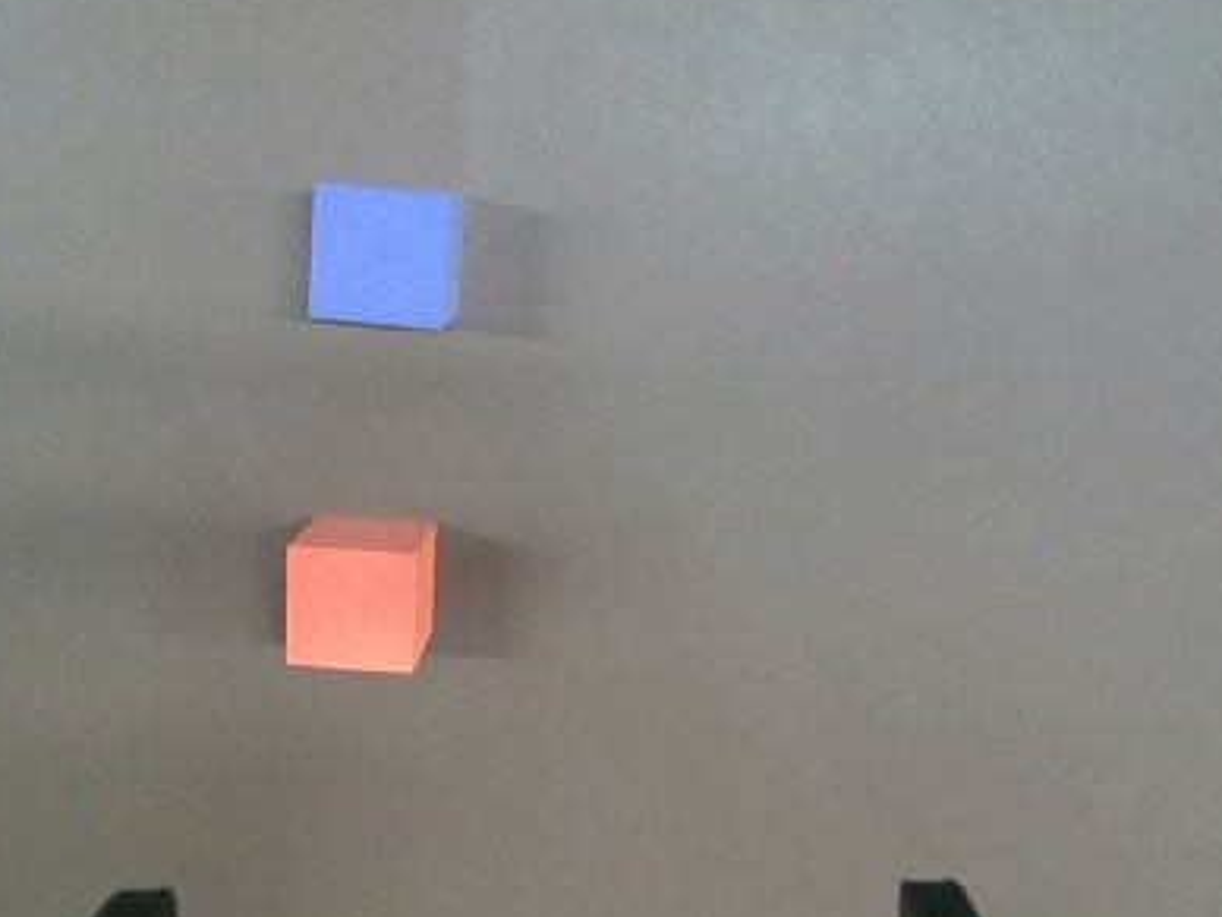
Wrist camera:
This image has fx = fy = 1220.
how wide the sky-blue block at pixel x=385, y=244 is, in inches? 2.6 in
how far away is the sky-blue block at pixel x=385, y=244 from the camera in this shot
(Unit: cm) 54.1 cm
